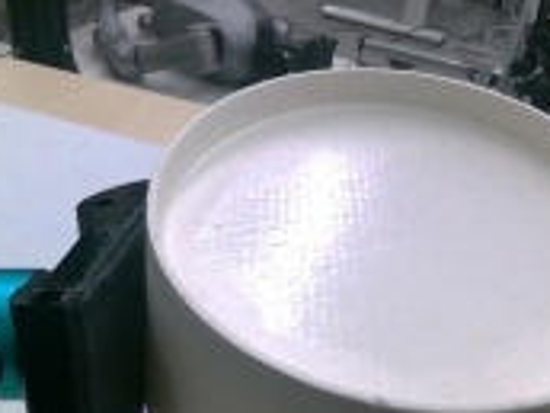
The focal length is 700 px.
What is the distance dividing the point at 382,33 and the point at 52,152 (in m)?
2.241

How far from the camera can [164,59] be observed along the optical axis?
1930 mm

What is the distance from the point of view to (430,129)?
0.100 metres

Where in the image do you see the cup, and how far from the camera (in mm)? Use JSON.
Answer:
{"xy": [398, 238], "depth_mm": 85}

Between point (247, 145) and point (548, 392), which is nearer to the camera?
point (548, 392)

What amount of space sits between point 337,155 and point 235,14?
190.5 centimetres

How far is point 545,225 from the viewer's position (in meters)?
0.087

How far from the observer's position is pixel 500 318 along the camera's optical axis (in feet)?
0.251

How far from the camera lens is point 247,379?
6.9 cm

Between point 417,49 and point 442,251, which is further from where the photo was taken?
point 417,49

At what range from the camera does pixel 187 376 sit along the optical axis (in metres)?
0.076

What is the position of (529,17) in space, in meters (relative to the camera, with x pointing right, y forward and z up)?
(0.611, 1.651, 0.452)

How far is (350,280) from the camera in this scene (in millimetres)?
80

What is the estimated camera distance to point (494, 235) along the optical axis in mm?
86

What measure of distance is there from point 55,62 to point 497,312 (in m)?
1.390

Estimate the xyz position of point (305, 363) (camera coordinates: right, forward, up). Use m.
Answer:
(0.003, 0.071, -0.016)

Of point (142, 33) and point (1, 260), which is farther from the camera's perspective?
point (142, 33)

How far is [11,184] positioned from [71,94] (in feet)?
0.574
